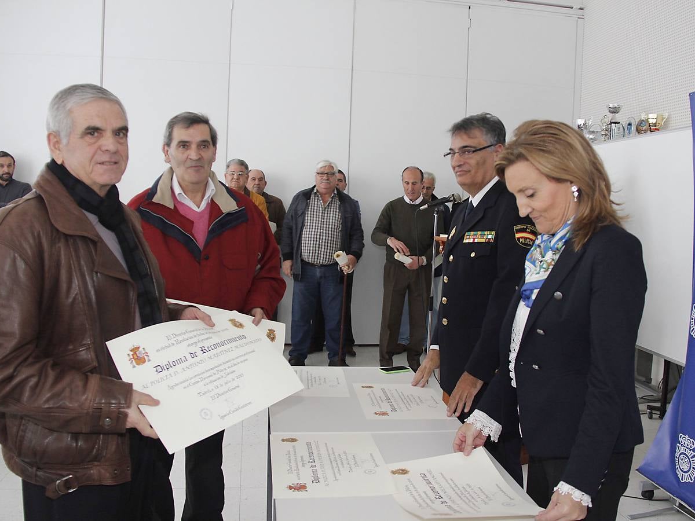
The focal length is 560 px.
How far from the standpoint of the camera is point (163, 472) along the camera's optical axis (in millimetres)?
1703

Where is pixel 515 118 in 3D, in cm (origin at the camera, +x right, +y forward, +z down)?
(189, 619, -159)

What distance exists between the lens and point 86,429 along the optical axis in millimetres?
1168

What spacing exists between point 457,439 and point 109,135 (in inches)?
45.6

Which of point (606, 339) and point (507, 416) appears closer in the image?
point (606, 339)

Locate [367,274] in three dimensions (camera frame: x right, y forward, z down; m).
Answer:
(0.22, 6.05, 0.15)

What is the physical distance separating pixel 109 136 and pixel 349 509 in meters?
1.01

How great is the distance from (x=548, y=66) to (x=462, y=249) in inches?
202

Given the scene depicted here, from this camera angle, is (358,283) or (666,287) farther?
(358,283)

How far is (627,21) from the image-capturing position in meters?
5.50

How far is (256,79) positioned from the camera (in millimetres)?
5789

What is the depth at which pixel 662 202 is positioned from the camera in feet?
9.06

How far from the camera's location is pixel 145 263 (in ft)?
4.75

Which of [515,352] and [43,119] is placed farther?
[43,119]

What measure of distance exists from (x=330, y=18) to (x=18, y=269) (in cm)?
539

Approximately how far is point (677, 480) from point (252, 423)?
8.24 ft

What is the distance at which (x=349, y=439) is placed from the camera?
1.54 meters

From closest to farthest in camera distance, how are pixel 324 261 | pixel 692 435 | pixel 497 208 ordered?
pixel 497 208 < pixel 692 435 < pixel 324 261

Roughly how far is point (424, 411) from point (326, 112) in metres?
4.64

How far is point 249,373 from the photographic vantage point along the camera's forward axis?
1367mm

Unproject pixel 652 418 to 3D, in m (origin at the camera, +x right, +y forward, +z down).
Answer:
(2.27, 4.10, 1.18)

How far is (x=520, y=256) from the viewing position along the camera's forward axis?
1.79 m

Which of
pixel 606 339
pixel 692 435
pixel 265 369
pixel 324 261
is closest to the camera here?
pixel 606 339
